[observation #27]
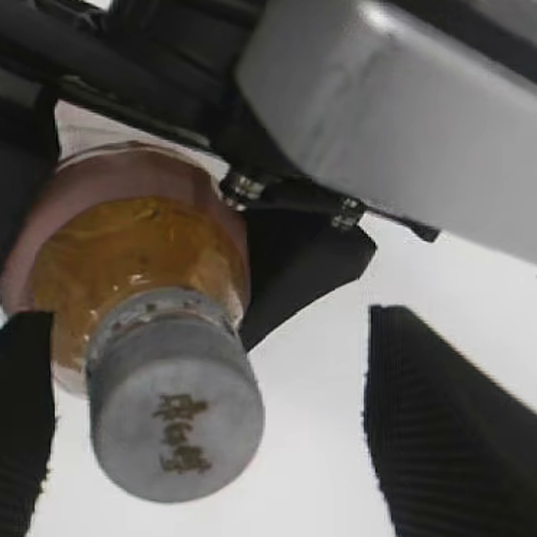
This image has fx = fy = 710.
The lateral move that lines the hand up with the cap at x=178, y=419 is 6 mm to the left.
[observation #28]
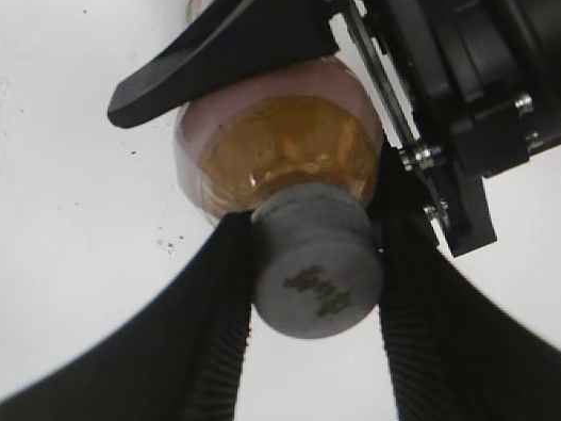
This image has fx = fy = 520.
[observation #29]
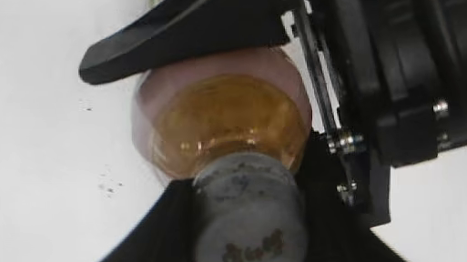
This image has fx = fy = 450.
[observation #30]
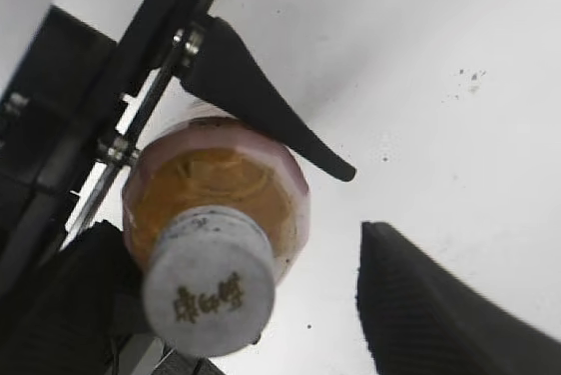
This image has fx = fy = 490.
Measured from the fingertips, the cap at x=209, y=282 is 21 mm away.
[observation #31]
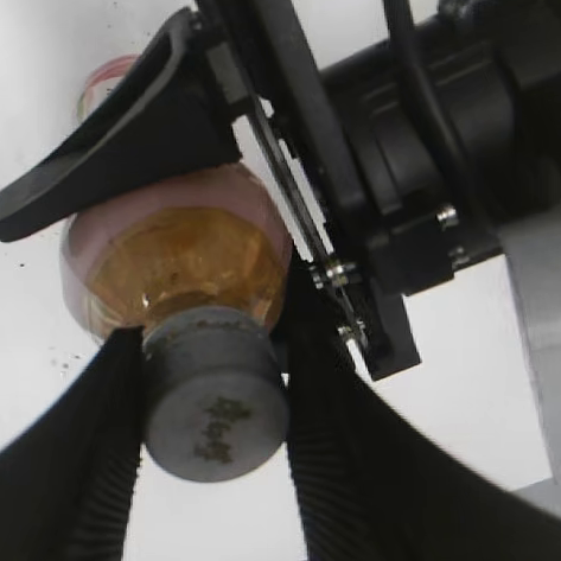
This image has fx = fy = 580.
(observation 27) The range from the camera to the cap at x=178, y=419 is 117 mm.
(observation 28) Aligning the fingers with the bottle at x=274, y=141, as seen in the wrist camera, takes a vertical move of 21 mm up.
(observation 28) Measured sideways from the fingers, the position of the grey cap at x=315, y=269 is 1 mm to the left.
